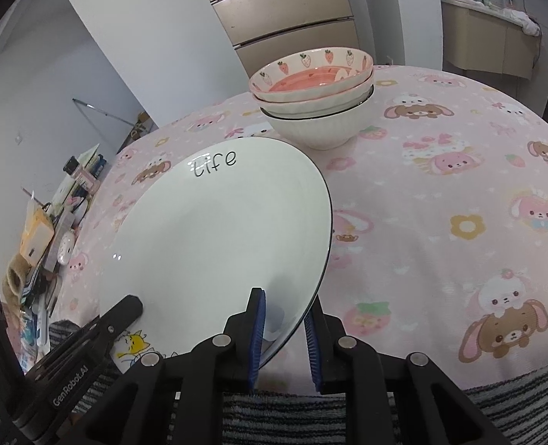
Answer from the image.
### The point at [84, 278]: more than 570 millimeters from the lens or not? Return a boolean.
false

### how far away is the point at [437, 280] from the camera in this shot
About 136 millimeters from the camera.

### By how much does the camera's distance to the point at [130, 231] exceed its distance to the point at [104, 296]?
Looks like 39 millimeters.

